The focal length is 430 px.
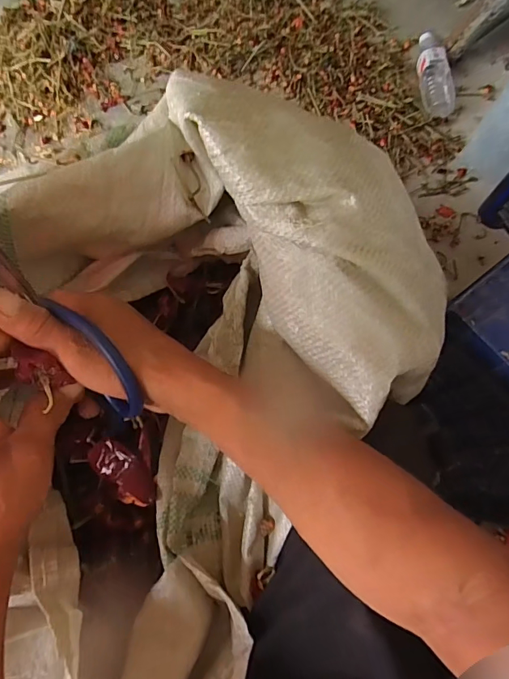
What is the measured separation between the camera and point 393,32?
1072mm

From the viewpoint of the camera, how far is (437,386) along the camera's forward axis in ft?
1.747

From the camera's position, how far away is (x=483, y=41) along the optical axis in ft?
3.342

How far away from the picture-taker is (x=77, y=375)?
0.903ft

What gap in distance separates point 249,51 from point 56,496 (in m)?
1.058

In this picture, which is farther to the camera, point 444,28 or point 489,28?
point 444,28

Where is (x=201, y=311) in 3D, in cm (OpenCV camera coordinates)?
(-5.3, -2.8, 43.7)

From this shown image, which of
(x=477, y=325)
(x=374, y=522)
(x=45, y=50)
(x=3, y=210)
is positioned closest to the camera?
(x=374, y=522)

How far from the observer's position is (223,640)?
0.380 metres

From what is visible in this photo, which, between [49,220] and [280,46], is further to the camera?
[280,46]

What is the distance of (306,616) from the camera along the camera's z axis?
0.329 meters

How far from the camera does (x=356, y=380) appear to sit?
0.999ft

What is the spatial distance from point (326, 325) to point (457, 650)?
20.7cm

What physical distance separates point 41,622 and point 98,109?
1.048 m

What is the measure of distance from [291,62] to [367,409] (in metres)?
1.021

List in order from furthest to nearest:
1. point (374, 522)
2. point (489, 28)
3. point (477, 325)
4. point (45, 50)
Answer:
point (45, 50) > point (489, 28) > point (477, 325) > point (374, 522)

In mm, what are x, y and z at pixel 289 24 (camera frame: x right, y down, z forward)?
(88, -780, 1074)

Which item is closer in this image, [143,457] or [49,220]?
[49,220]

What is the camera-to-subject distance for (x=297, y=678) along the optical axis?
327 mm

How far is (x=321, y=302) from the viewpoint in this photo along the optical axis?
30.1cm

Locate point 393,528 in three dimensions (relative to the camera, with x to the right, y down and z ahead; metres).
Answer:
(0.083, 0.113, 0.259)

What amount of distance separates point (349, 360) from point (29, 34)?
1217 mm

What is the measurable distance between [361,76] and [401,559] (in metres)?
1.085
